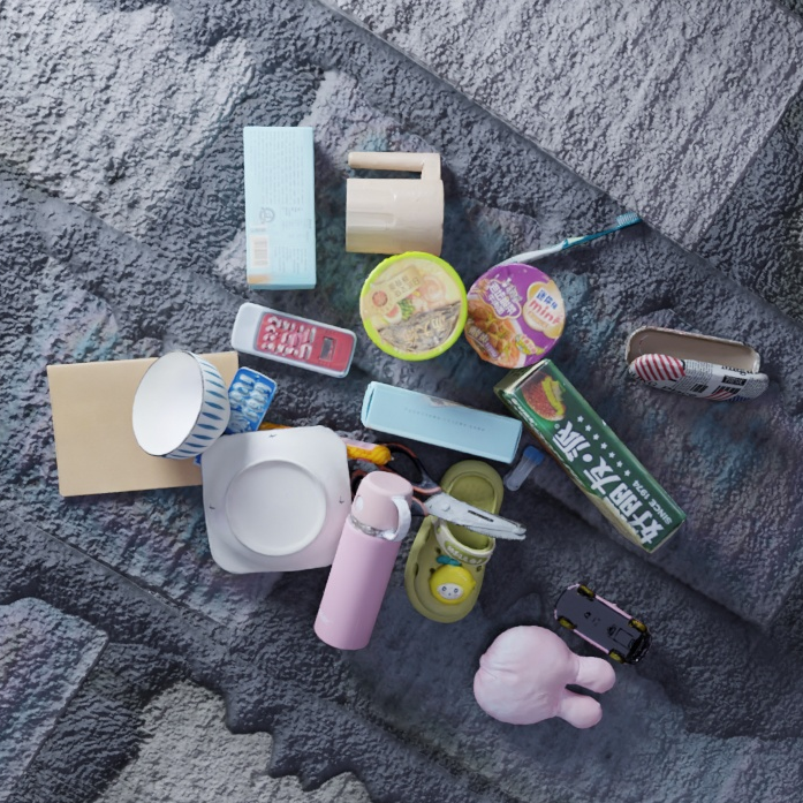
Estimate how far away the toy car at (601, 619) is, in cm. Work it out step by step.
Edges: (558, 597), (645, 653)
Real span ≈ 12.2 cm
Span in the image = √((645 - 558)² + (653 - 597)²) = 103 px
Focal length ≈ 1060 px
Depth = focal length · real span / span in the image = 1060 · 12.2 / 103 = 125.6 cm
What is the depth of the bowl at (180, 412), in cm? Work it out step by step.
Edges: (180, 351), (180, 459)
Real span ≈ 11.7 cm
Span in the image = 459 - 351 = 108 px
Depth = focal length · real span / span in the image = 1060 · 11.7 / 108 = 114.8 cm
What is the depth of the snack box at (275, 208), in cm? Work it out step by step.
Edges: (277, 126), (282, 289)
Real span ≈ 17.9 cm
Span in the image = √((282 - 277)² + (289 - 126)²) = 163 px
Depth = focal length · real span / span in the image = 1060 · 17.9 / 163 = 116.4 cm
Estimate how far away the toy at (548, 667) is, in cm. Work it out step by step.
Edges: (473, 679), (615, 679)
Real span ≈ 16.6 cm
Span in the image = 615 - 473 = 142 px
Depth = focal length · real span / span in the image = 1060 · 16.6 / 142 = 123.9 cm
